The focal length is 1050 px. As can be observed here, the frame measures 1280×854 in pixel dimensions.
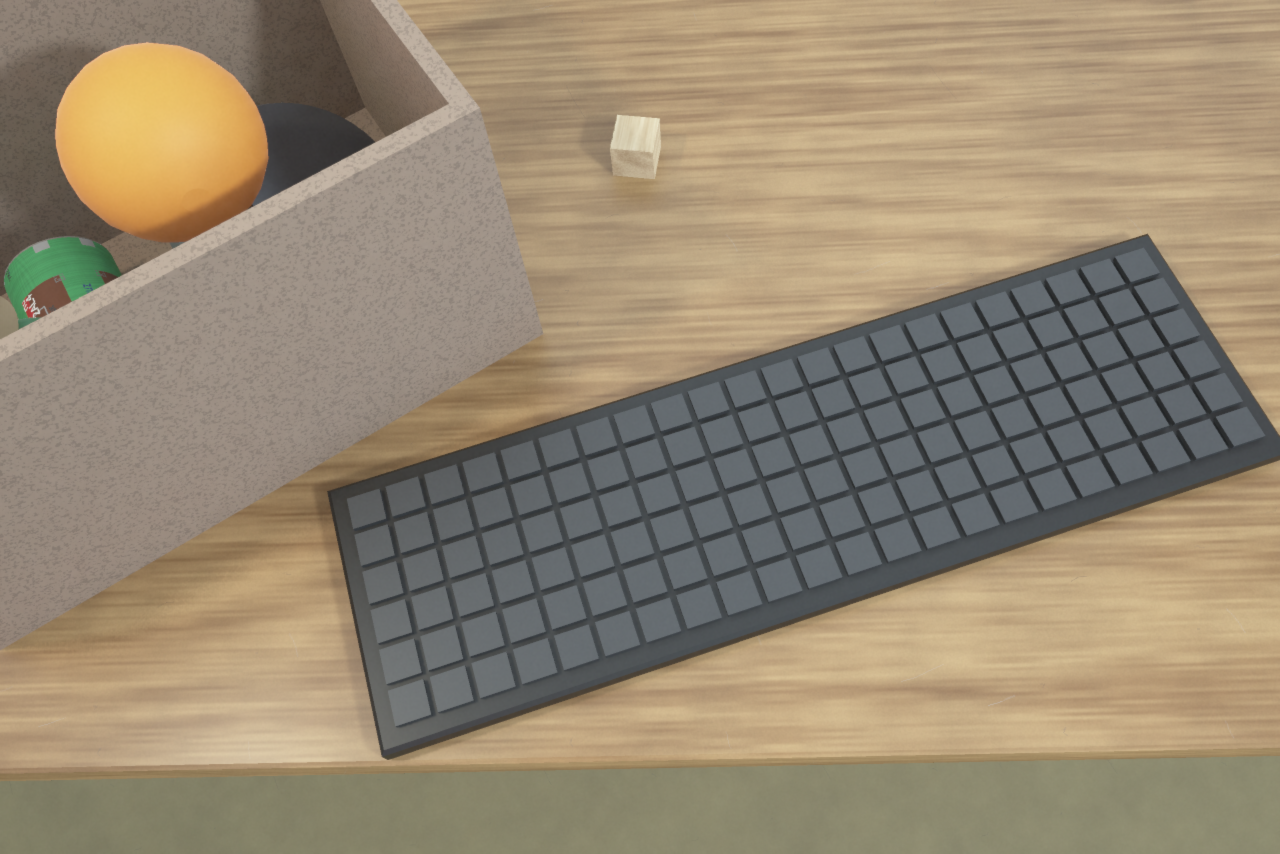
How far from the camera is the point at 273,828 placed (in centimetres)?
110.1

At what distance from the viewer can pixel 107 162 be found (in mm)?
392

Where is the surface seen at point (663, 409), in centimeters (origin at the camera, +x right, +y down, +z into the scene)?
(1.1, -0.8, 51.0)

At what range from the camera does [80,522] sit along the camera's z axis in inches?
17.93

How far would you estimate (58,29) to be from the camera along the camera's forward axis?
0.483 meters

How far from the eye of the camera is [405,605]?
0.476 metres

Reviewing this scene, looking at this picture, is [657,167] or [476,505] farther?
[657,167]

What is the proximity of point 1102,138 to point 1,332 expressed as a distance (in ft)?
1.830

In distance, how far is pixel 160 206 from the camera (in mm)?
406

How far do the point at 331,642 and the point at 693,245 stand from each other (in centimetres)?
27.5

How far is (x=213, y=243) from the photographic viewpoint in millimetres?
378

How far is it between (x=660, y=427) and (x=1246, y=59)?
40.8cm

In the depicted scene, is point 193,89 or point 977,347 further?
point 977,347

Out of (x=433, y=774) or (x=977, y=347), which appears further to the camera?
(x=433, y=774)

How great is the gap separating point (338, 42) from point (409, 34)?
18.1 centimetres

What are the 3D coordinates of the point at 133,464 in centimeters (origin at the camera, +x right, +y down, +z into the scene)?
(-21.4, 1.6, 44.5)

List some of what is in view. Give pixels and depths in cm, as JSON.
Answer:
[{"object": "block", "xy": [635, 146], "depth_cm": 57.1}]

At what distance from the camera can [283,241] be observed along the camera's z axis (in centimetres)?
39.4
